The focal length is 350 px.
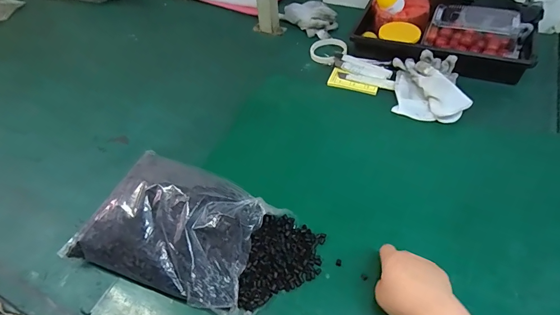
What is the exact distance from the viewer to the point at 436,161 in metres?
0.578

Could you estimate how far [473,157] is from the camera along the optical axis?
0.579 meters

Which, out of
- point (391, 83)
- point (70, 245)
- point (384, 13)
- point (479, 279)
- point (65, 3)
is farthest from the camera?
point (65, 3)

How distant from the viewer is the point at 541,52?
0.771 m

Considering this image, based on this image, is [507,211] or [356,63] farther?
[356,63]

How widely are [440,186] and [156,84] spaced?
638mm

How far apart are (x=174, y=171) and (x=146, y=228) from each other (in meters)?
0.101

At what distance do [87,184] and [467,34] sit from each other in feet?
2.720

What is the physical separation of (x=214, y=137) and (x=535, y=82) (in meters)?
0.652

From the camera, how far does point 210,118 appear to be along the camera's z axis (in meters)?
0.709

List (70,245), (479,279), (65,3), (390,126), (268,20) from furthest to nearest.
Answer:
(65,3)
(268,20)
(390,126)
(70,245)
(479,279)

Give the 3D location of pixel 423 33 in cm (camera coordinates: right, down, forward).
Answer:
(32.4, -28.1, 79.6)

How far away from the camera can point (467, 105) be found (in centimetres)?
65.9

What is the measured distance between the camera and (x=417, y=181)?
56.1 cm

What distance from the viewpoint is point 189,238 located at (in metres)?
0.464

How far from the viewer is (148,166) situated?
579mm

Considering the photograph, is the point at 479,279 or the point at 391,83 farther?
the point at 391,83

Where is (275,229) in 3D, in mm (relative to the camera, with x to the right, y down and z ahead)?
(-6, 107, 523)

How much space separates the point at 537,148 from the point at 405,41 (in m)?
0.349

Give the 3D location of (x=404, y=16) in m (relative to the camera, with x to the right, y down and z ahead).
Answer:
(0.295, -0.332, 0.831)

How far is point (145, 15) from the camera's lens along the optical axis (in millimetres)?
1090

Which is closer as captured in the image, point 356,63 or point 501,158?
point 501,158

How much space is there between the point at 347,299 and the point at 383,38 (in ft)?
1.929
